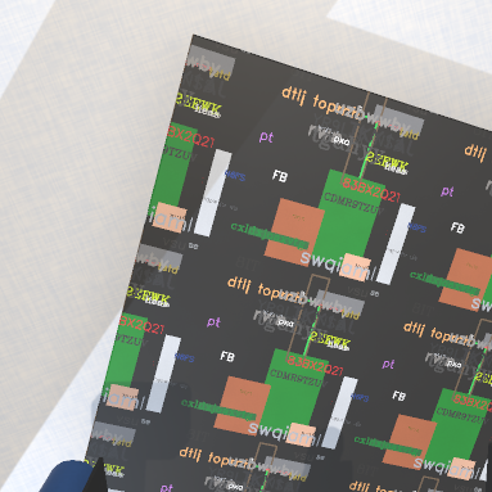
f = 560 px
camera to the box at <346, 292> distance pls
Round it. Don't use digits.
twenty-eight centimetres
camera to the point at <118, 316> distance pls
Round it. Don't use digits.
thirty centimetres
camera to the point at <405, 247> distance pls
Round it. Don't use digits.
twenty-eight centimetres
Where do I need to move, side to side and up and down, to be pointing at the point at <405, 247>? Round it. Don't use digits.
right: six centimetres and up: one centimetre
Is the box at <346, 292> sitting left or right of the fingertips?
right
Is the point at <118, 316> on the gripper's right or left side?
left
